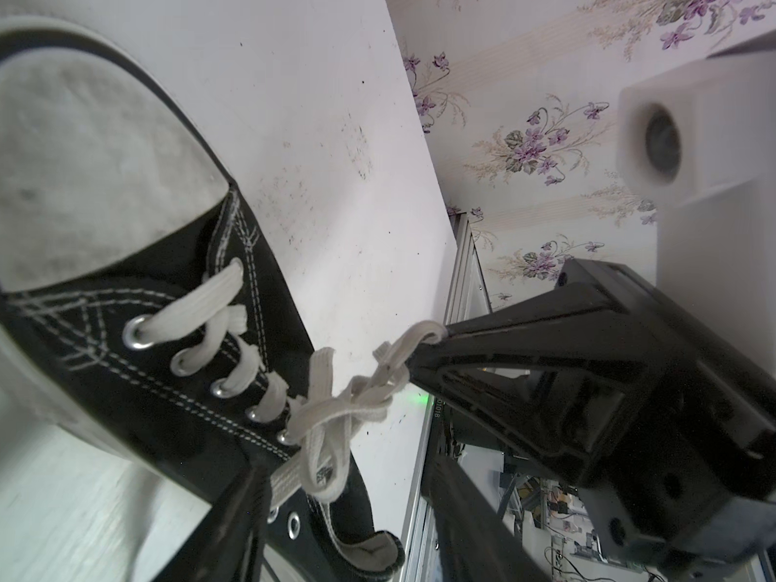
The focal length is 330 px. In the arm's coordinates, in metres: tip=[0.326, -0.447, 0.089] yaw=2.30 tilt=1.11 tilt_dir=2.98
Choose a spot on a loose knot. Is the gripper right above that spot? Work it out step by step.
Loose knot: at (337, 410)
Going straight down, the gripper lands at: (299, 460)
Offset right in the image ≈ 0.008 m
Offset up in the image ≈ 0.014 m
Image right, in the arm's axes = (cos(yaw), sin(yaw)) = (cos(2.30), sin(2.30)) = (-0.666, 0.746)
Image up, in the arm's axes = (-sin(yaw), cos(yaw)) = (-0.746, -0.666)
Move = offset right × image right + offset up × image up = 0.008 × (-0.666, 0.746) + 0.014 × (-0.746, -0.666) = (-0.016, -0.003) m
Target = tip + move = (0.326, -0.447) + (-0.016, -0.003) = (0.310, -0.450) m
Length of the move = √((-0.016)² + (-0.003)²) = 0.016 m
Lined up (within 0.02 m)? 0.016 < 0.02, so yes
